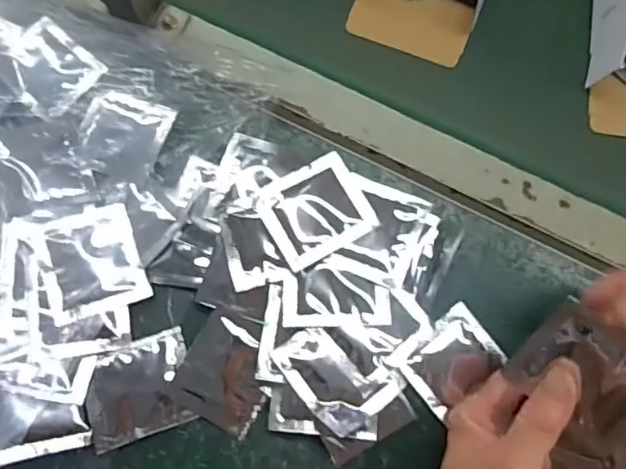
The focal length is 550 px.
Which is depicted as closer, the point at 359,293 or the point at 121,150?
the point at 359,293

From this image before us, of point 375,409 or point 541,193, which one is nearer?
point 375,409

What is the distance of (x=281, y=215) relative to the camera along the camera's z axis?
381mm

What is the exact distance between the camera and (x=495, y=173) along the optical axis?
1.332 ft

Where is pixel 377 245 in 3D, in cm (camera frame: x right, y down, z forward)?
(4.4, 0.7, 37.7)

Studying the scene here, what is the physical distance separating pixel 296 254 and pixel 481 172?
0.500ft

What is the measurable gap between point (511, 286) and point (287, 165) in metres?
0.182

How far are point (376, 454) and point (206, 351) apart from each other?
0.432ft

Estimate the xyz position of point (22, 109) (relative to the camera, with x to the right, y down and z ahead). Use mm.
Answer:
(-219, -95, 414)

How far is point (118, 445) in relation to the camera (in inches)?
14.59

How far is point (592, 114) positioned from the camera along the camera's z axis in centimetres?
41.9

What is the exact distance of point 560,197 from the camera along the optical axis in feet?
1.316

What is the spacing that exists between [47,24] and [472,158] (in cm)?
34.8

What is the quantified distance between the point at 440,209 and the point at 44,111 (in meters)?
0.307

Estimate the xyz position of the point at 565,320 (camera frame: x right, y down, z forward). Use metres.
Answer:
(0.143, 0.048, 0.313)

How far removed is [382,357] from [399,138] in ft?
0.534

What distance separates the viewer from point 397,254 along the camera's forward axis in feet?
1.233

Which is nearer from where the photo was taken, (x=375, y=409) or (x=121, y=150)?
(x=375, y=409)

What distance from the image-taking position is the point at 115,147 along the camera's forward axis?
0.414 meters

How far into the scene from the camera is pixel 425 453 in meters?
0.371

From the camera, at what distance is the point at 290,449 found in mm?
373
